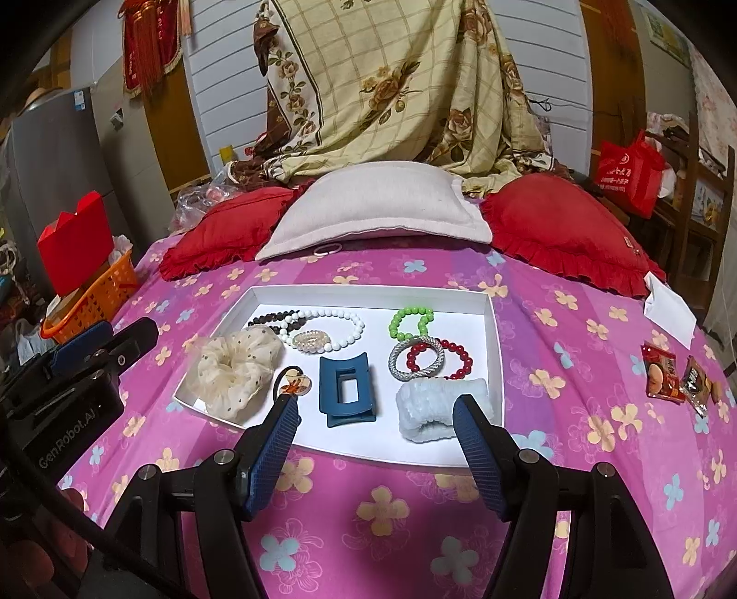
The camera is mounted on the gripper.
Q1. I'd like to know the distance between the pink flowered bed cover at <576, 415> and the surface at <409, 277>. In cm, please.
A1. Approx. 29.4 cm.

Q2. i need the depth for the cream scrunchie at <233, 369>
In cm, please.
A2. Approx. 28.5 cm.

Q3. The surface at <165, 149> vs the blue hair clip at <347, 390>, which is nearer the lens?
A3. The blue hair clip at <347, 390>.

Q4. I'd like the distance from the camera to the pink flowered bed cover at <576, 415>. In cm, please.
A4. Approx. 21.7 cm.

Q5. is the surface at <498, 116> further away than 50 cm from cam
A5. Yes.

Q6. Find the real distance, not the image one, between the cream scrunchie at <233, 369> and the white tray at <492, 323>. In cm, please.
A6. Approx. 28.9 cm.

